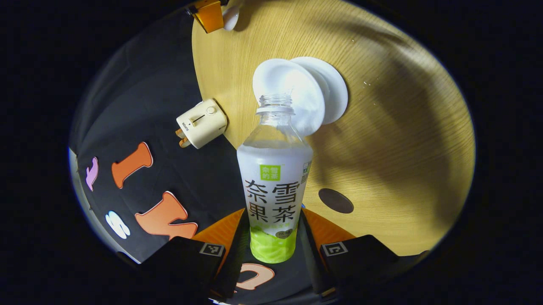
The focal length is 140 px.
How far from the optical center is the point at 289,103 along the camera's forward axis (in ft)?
0.337

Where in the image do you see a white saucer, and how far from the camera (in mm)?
(335, 91), 125 mm

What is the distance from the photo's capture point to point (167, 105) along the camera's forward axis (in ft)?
1.857

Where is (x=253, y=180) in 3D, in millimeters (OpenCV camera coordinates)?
(-14, 20, 96)

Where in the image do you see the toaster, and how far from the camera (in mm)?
(202,123), 436 mm

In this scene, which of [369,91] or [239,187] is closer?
[369,91]

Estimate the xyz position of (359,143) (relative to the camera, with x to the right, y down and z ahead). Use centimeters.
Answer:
(12.8, -2.1, 17.0)

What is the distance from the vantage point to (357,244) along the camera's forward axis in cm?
6.0

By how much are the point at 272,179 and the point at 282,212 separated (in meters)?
0.037

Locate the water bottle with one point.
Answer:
(273,186)

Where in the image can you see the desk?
[403, 161]

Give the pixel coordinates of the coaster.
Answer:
(336, 200)

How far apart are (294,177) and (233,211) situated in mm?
587

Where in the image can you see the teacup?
[292, 95]

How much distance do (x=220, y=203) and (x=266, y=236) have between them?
54.7 centimetres

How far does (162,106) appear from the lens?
548 mm

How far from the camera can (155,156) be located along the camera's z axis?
558mm

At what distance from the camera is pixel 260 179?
0.094 meters

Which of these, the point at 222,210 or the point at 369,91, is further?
the point at 222,210

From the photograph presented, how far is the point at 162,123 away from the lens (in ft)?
1.955

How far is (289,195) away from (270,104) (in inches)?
3.23

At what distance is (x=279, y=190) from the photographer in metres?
0.096

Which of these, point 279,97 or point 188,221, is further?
point 188,221
